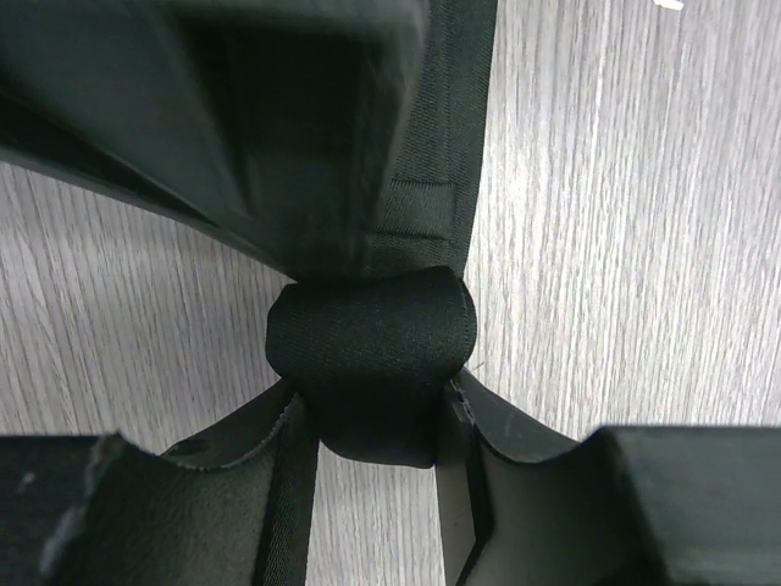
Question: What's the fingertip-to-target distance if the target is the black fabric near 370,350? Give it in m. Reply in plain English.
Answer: I estimate 0.041m.

